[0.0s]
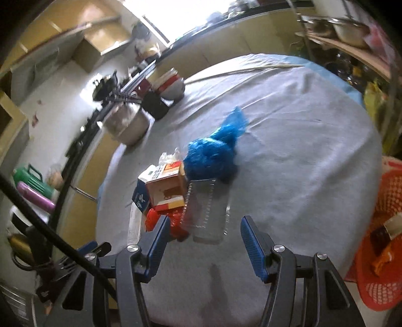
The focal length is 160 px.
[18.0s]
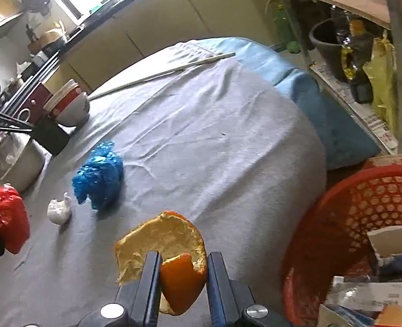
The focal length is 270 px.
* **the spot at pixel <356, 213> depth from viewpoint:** 12 in
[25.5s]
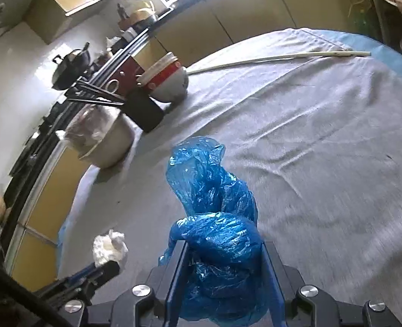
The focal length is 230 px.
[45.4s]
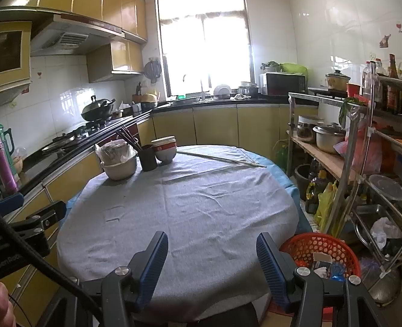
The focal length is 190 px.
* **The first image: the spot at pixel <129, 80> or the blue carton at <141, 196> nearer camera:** the blue carton at <141, 196>
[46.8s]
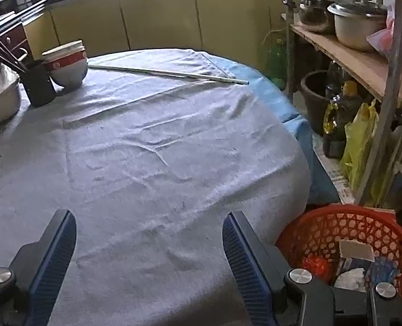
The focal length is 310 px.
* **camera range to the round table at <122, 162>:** 19 in
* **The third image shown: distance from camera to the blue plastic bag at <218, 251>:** 4 in
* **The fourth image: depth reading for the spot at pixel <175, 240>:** 16 in
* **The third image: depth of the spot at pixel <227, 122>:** 16 in
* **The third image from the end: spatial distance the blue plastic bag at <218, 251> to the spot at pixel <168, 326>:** 2 in
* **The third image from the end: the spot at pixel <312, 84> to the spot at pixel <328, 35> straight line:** 8 in
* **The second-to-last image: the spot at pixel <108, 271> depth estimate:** 13 in
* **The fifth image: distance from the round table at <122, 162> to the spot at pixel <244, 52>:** 58 in
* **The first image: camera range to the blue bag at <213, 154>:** 8 in
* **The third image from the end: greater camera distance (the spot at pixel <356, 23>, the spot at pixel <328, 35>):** the spot at pixel <356, 23>
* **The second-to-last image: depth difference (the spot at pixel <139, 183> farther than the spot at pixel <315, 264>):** 13 in
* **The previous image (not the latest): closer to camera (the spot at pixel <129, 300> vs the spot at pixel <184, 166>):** the spot at pixel <129, 300>
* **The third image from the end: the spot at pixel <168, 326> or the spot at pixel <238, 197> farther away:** the spot at pixel <238, 197>
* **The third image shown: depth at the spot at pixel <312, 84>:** 13 in
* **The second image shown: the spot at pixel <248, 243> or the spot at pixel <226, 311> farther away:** the spot at pixel <248, 243>
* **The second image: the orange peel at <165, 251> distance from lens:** 5 in
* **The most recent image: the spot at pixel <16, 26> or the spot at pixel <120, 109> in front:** the spot at pixel <120, 109>
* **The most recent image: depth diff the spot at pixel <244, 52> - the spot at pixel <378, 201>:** 40 in
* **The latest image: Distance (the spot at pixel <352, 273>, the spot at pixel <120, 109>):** 21 in
